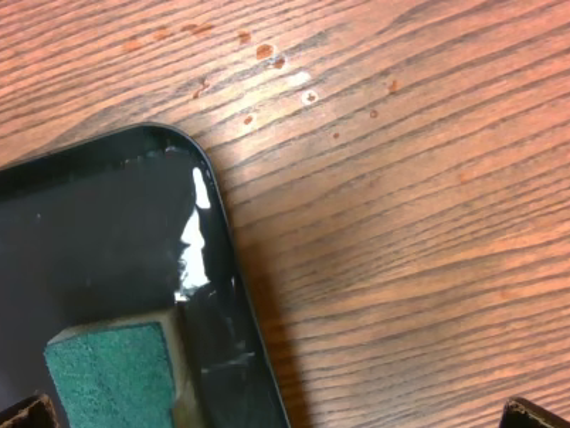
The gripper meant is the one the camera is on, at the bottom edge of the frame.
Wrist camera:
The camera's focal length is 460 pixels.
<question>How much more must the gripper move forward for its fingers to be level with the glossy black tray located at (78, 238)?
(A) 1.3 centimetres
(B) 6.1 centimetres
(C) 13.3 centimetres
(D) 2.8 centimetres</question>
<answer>(C) 13.3 centimetres</answer>
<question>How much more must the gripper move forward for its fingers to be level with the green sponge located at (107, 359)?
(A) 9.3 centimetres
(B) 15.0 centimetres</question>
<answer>(A) 9.3 centimetres</answer>
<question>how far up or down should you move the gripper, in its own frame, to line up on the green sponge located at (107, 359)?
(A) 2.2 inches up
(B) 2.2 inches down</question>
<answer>(B) 2.2 inches down</answer>
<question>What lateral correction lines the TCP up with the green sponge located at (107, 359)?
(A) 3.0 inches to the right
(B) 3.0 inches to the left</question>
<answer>(B) 3.0 inches to the left</answer>
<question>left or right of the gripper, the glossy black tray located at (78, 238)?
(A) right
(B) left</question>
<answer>(B) left</answer>
